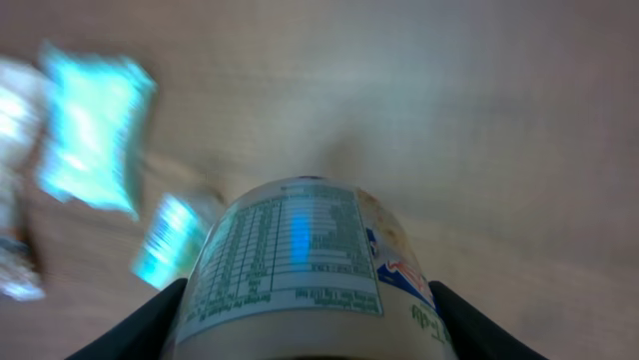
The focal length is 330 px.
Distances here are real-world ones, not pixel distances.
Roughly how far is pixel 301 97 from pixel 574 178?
24.0 centimetres

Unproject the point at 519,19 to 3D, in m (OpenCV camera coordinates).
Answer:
(0.164, -0.128, 0.259)

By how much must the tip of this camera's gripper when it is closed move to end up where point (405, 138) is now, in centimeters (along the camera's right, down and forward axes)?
(7.7, -6.9, 18.3)

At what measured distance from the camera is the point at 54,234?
320 mm

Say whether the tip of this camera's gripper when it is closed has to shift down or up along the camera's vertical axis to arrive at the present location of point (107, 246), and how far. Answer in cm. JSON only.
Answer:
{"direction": "down", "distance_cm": 3.2}

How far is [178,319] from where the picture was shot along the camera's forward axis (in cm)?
7.2

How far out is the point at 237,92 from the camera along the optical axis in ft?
0.940

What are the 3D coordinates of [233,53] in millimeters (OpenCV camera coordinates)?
(-73, -110, 283)

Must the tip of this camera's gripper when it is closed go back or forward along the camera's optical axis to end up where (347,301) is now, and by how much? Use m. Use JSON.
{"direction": "back", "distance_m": 0.032}

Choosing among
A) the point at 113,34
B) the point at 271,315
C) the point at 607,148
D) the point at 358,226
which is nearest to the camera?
the point at 271,315

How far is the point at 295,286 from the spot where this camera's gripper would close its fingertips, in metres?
0.034

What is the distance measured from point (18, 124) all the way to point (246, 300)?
338 mm

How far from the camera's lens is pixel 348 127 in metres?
0.281

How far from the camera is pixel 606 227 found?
0.270 metres

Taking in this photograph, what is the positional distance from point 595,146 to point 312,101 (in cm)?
23.8

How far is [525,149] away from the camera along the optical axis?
0.269 m

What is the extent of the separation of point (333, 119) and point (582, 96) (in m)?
0.203

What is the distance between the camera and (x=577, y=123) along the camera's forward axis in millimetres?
263

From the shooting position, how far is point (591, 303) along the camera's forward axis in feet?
0.911

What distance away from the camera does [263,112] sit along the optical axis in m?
0.286

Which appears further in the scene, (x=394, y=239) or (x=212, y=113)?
(x=212, y=113)

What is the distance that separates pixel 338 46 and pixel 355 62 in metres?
0.020

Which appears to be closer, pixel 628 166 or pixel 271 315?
pixel 271 315

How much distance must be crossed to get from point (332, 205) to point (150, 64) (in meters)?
0.279

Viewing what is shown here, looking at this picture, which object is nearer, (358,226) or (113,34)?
(358,226)

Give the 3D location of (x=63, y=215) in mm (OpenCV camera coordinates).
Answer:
(-251, 37, 317)

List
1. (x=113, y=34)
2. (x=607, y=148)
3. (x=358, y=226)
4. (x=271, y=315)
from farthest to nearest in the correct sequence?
(x=113, y=34), (x=607, y=148), (x=358, y=226), (x=271, y=315)
